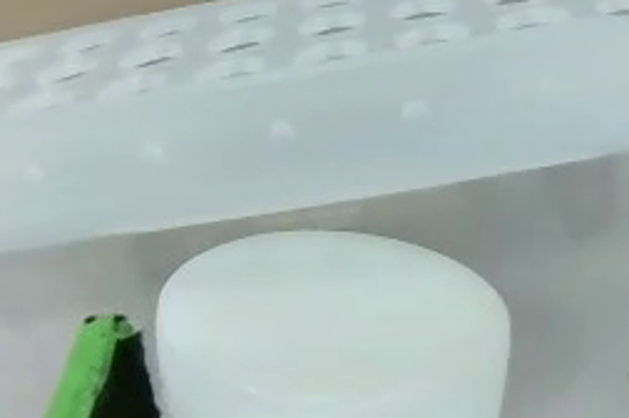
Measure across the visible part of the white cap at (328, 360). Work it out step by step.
Real span ≈ 4.8 cm
Endpoints: (157, 360), (505, 360)
Span in the image = 505 - 157 = 348 px
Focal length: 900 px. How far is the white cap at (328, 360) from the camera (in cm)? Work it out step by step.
Distance = focal length * real span / span in the image = 900 * 4.8 / 348 = 12.4 cm
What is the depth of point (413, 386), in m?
0.112
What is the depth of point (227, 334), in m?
0.120
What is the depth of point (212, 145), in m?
0.067
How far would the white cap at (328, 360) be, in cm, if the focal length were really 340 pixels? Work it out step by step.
Distance = focal length * real span / span in the image = 340 * 4.8 / 348 = 4.7 cm
